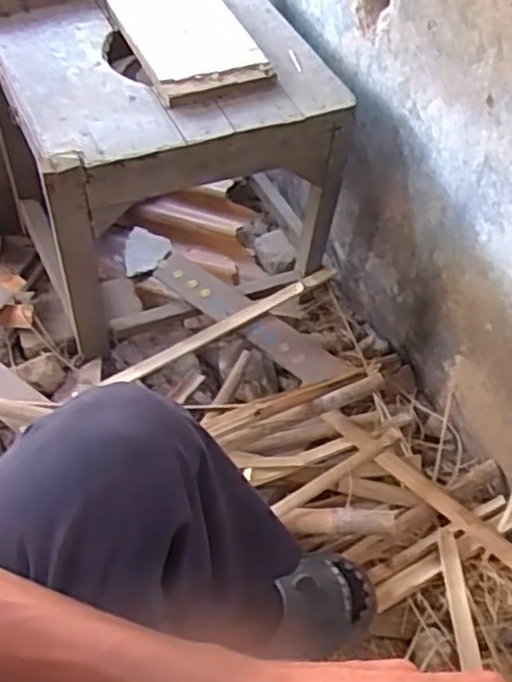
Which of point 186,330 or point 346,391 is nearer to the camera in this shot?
point 346,391

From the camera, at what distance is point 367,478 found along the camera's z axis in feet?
3.43

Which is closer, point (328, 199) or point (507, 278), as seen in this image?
point (507, 278)

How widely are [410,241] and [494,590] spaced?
50.3cm

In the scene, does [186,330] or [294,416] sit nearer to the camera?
[294,416]

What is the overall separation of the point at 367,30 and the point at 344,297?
1.582 feet

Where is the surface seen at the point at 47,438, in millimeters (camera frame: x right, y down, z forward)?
(-139, 65, 478)

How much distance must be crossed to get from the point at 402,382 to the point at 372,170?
35.4cm

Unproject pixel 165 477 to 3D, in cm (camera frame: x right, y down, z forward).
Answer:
(-6.2, 9.3, 48.5)

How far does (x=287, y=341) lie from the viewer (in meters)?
1.18

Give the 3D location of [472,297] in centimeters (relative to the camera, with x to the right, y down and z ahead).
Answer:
(29.9, -6.0, 96.8)

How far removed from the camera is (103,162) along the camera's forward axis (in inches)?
33.38

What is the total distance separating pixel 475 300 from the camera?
96.3cm

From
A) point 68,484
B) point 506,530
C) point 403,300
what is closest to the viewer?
point 68,484

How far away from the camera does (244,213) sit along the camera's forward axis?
1.37 metres

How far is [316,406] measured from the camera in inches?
40.61

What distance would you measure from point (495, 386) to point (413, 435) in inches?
6.62

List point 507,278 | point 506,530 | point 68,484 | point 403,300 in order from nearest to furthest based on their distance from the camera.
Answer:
1. point 68,484
2. point 507,278
3. point 506,530
4. point 403,300

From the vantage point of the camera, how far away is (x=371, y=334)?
124.4 centimetres

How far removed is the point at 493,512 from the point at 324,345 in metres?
0.37

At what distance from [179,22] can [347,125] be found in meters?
0.30

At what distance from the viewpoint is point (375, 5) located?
3.066 ft

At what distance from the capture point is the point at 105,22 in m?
1.00
